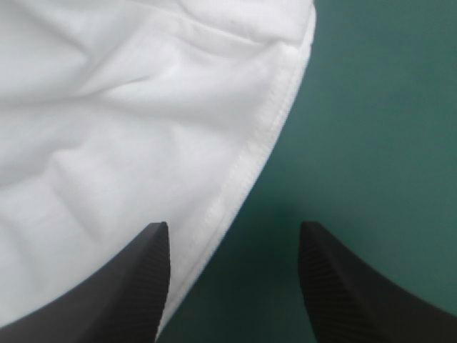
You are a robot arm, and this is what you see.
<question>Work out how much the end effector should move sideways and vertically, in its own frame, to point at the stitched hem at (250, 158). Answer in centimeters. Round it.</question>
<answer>1 centimeter to the right, 2 centimeters up.</answer>
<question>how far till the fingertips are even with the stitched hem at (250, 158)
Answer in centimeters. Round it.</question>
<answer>Around 3 centimeters.</answer>
